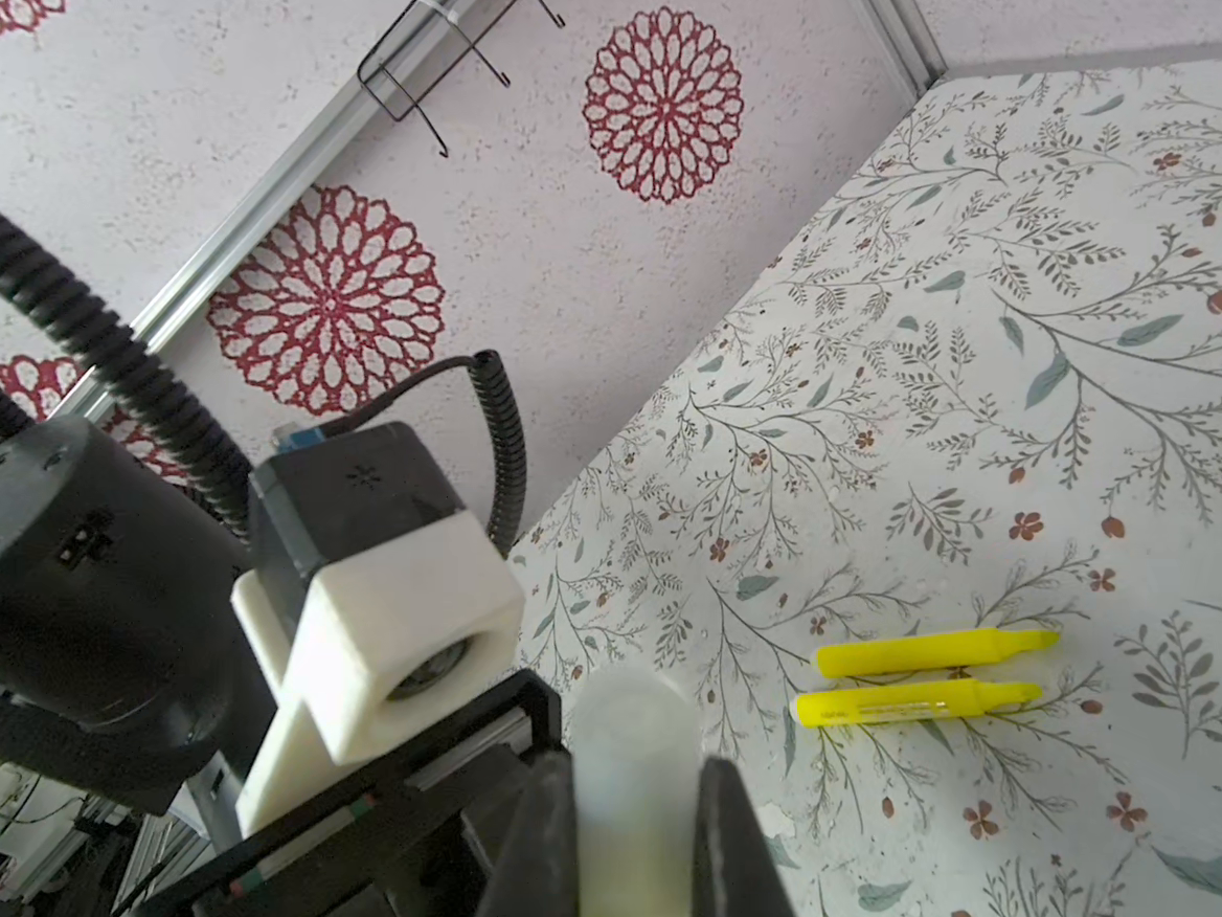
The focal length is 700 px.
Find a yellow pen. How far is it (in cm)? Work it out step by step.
Pixel: (962, 697)
Edges: (794, 709), (1041, 693)
Size in the image = √((1041 − 794)² + (709 − 693)²) = 248 px
Real size ≈ 11.7 cm
Distance = focal length × real size / size in the image = 700 × 11.7 / 248 = 33.0 cm
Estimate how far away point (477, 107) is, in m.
0.657
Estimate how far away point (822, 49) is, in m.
0.746
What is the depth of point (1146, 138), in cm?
47.2
